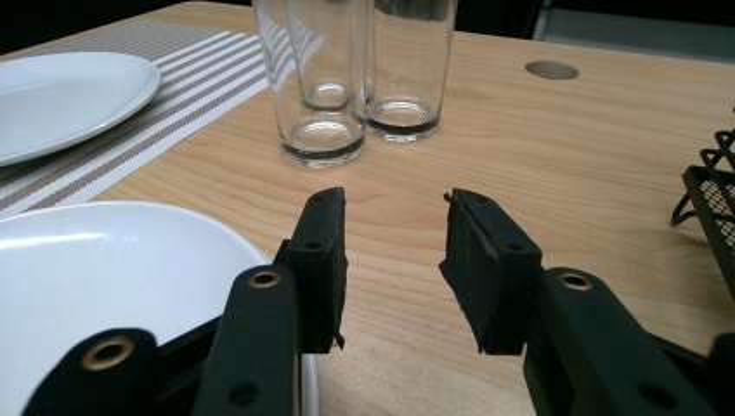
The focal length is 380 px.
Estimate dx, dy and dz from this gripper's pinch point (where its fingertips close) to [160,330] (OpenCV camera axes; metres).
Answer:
(-0.089, 0.041, 0.033)

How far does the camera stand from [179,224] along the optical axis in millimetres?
172

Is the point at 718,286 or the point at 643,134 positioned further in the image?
the point at 643,134

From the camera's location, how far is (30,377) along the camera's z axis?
0.135 m

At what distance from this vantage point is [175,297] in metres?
0.157

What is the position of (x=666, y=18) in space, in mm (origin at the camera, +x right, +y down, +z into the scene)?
(1150, -728, 1434)

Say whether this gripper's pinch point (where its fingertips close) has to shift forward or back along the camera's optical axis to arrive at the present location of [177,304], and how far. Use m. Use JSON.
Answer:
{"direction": "forward", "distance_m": 0.042}

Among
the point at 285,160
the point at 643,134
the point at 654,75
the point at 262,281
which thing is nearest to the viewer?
the point at 262,281

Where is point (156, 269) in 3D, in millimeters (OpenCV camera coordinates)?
(-93, 27, 166)

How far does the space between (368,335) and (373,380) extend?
0.061ft

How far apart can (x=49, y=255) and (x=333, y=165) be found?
15.0 centimetres

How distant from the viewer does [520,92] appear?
1.060 feet

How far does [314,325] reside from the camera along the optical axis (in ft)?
0.257

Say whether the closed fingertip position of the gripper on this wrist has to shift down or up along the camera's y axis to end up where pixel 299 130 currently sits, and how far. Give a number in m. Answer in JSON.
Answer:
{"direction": "up", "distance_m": 0.053}

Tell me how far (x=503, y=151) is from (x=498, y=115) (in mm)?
54

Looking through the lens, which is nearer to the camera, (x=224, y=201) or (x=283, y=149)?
(x=224, y=201)

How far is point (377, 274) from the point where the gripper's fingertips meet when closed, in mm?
67

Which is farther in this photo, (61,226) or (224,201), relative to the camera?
(224,201)

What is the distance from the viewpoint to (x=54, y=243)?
17.1 cm

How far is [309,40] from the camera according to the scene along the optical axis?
18.8 centimetres

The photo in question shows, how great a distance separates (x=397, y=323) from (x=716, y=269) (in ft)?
0.499

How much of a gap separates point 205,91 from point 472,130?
23.3cm

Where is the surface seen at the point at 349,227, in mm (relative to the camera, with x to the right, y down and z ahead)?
(-9, 11, 199)

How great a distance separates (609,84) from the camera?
336mm

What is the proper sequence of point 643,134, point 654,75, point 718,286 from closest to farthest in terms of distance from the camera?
point 718,286
point 643,134
point 654,75

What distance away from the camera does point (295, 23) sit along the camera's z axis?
18.3 centimetres

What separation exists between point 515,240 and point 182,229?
0.149m
